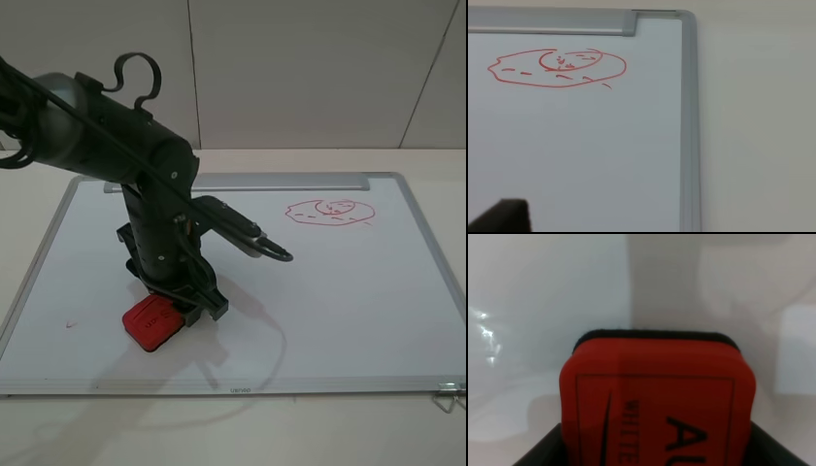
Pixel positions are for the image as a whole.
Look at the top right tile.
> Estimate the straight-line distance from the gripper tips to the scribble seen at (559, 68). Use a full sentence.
The scribble seen at (559, 68) sits 16.0 inches from the gripper's fingertips.
